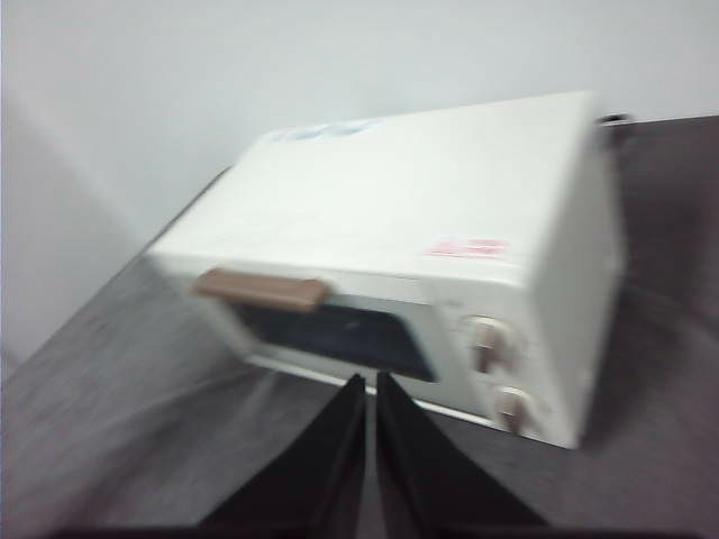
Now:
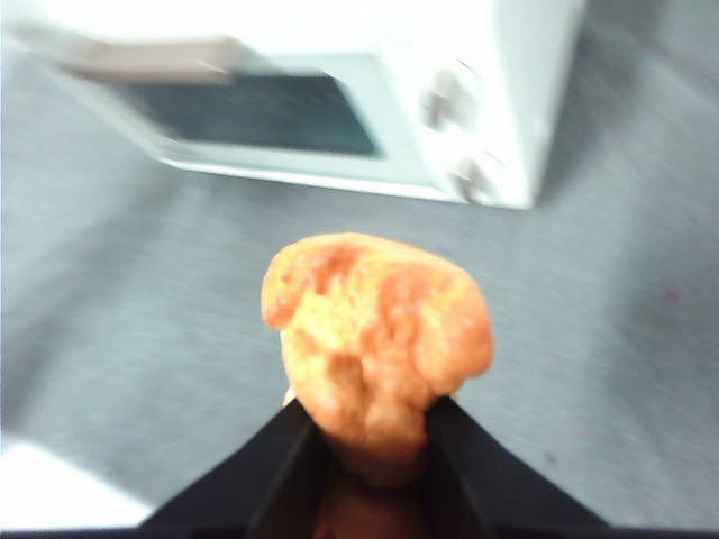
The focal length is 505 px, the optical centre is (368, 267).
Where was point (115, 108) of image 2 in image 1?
[216, 311]
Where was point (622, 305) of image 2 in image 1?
out of view
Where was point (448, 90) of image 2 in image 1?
[495, 344]
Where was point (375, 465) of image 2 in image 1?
moved
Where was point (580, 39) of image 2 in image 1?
[621, 295]
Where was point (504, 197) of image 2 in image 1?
[550, 436]
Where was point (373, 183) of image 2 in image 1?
[426, 402]
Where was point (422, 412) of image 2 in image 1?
on the gripper
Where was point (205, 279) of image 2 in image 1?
[257, 473]
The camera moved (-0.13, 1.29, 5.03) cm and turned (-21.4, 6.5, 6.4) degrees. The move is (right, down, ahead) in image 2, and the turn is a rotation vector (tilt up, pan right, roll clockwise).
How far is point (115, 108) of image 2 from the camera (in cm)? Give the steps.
Same point in image 1: (216, 311)
Lens distortion: small
Without the rotation = (216, 311) rotated by (21.4, -6.5, -6.4) degrees = (140, 138)
Parallax in y = 138 − 108 = 30 px
Pixels from centre = 138 − 267 = -129 px
Depth = (focal length × move down − pixels from centre × move ahead) / parallax = (505 × 1.29 − (-129) × 5.03) / 30 = (651.45 − (-648.87)) / 30 = 1300.32 / 30 = 43.3 cm
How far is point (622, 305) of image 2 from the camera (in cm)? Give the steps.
Same point in image 1: out of view, so can't triangulate
Estimated depth ≈ 33.7 cm
